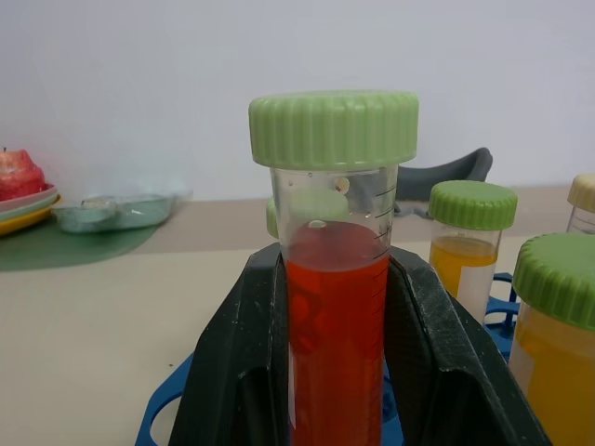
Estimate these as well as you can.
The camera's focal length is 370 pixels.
1. Tell me how far it is between point (547, 303) and the red test tube located at (335, 325). (in millimetres) Roughly is fine.
58mm
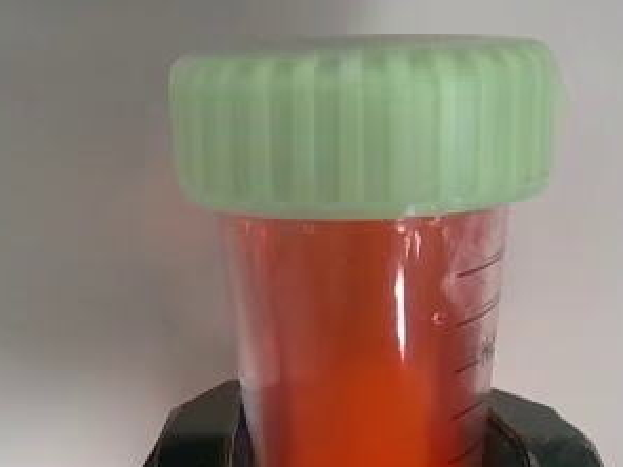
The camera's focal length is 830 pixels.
2. Tell me how far it is between the red test tube located at (365, 465) and point (386, 417). (in millimetres) Roughly is fine.
5mm
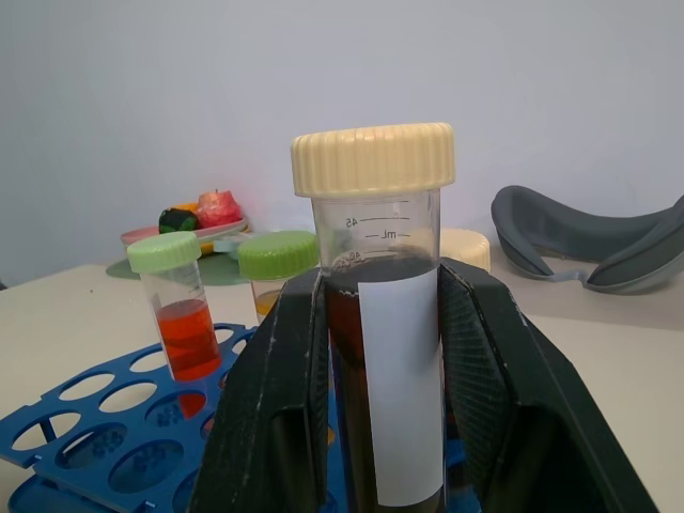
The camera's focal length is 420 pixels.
3. Tell me how far it is between point (191, 395) and the cream cap located at (374, 162). (in millimetres) Roughly is fine.
176mm
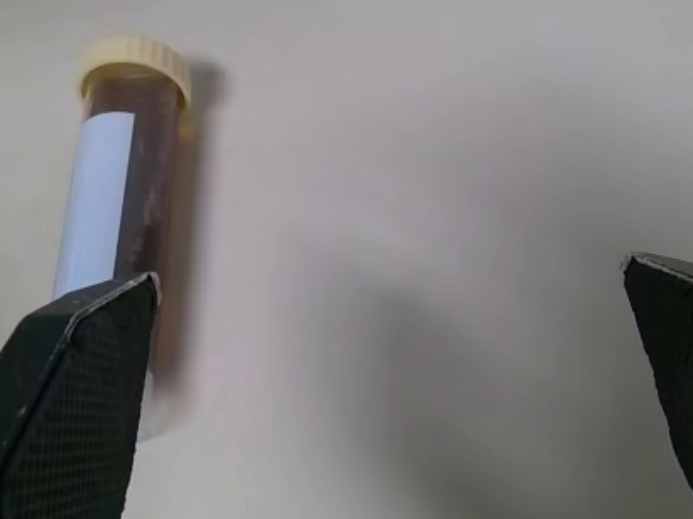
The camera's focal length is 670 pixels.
4. Tell me how far it is between the brown tube located at (122, 208) and point (354, 271). (in millimetres) Roughly is fine.
64mm
